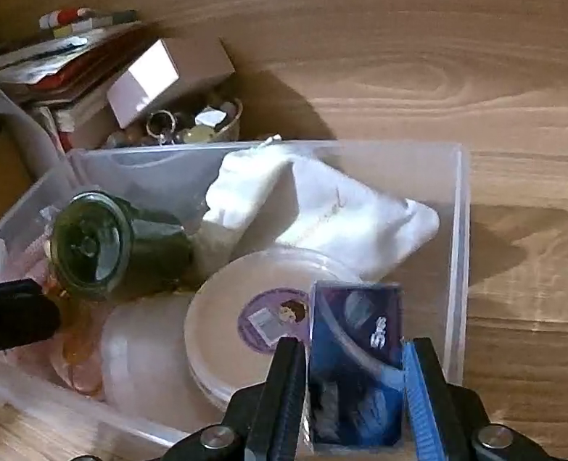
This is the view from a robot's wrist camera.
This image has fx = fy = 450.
which farther pixel <235, 11> vs pixel <311, 392> ... pixel <235, 11>
pixel <250, 290> depth value (millimetres) ... 161
greater camera distance (pixel <204, 99>, pixel <563, 252>) ... pixel <204, 99>
closer one (pixel <323, 401>, pixel <151, 148>) ... pixel <323, 401>
dist pixel <250, 290> to pixel <311, 392> (millimetres) ... 56
true distance pixel <323, 401> to pixel <235, 11> (millimetres) ... 294
straight-line distance pixel <204, 99> to pixel <563, 252> (millimetres) ... 266
